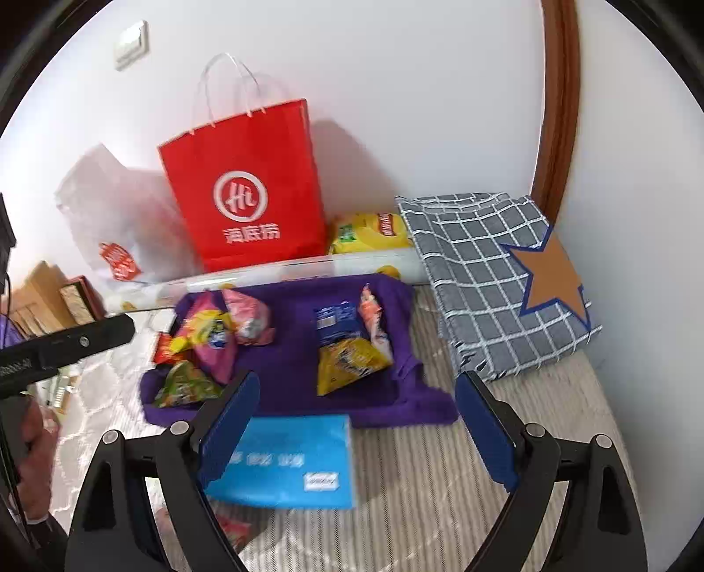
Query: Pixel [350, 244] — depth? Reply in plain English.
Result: About 43.7 cm from the camera.
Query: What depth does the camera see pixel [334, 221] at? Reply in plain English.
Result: Looks like 48.4 cm.
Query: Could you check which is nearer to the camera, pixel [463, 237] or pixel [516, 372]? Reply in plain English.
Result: Pixel [516, 372] is closer.
